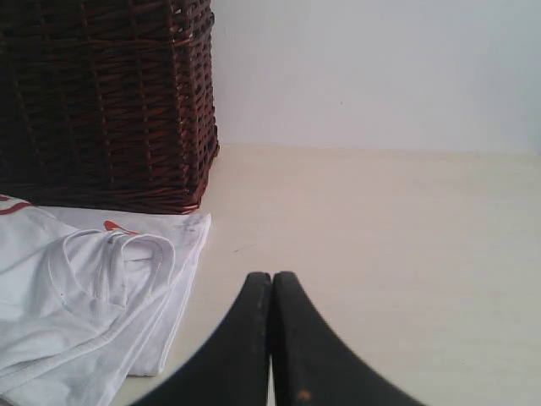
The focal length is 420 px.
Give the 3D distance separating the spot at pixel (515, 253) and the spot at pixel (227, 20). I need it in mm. Roughly 484 millimetres
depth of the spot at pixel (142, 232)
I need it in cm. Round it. Roughly 48 centimetres
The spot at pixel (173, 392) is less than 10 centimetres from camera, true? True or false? True
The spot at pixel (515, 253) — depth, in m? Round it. Roughly 0.48 metres
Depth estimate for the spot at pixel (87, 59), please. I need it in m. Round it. Roughly 0.42 metres
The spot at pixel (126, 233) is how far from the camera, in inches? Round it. Roughly 17 inches
